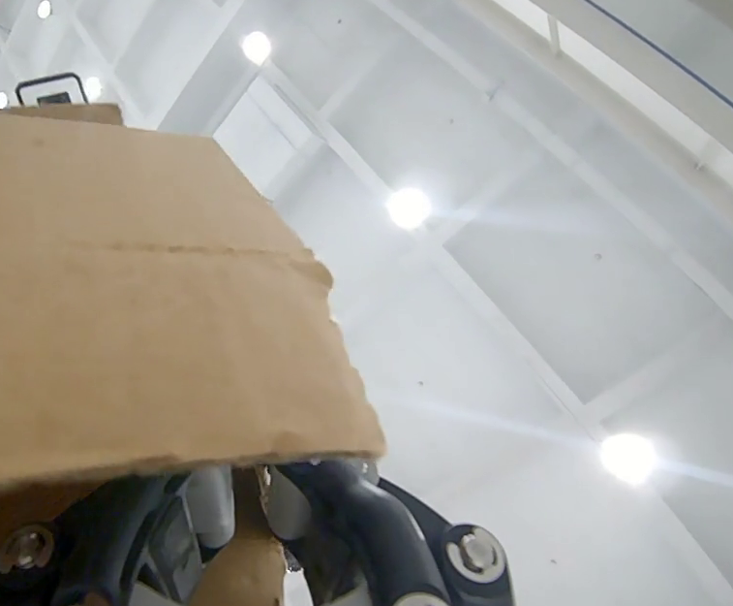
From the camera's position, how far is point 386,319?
19.249 ft

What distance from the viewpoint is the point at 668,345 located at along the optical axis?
5.08m

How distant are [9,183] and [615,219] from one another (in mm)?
5713

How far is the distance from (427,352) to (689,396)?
245.6cm

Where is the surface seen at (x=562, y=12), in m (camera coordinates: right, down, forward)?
(1.640, -2.465, 4.389)

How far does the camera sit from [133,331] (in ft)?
0.21

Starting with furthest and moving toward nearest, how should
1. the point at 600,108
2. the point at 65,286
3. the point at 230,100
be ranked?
the point at 230,100 → the point at 600,108 → the point at 65,286

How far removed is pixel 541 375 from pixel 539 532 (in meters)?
1.67

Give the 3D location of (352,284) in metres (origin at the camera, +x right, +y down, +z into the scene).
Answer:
(-0.174, -0.230, 6.023)

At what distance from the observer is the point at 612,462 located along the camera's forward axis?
523.5 cm

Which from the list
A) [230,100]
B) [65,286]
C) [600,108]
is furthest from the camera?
[230,100]

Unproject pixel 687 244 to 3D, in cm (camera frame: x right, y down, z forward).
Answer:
(291.5, -53.0, 494.1)

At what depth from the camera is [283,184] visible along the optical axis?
6.39 m

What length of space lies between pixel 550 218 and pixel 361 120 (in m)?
2.50

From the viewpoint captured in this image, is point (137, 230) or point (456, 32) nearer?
point (137, 230)

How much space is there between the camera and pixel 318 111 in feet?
20.42

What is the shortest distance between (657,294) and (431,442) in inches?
104.76

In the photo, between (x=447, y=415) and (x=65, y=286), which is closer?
(x=65, y=286)

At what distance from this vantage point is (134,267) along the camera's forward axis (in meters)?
0.07

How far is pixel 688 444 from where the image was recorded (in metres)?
5.04

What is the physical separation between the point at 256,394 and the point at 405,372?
5772 millimetres

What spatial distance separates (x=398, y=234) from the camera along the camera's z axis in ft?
19.40

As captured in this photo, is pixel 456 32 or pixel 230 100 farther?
pixel 230 100
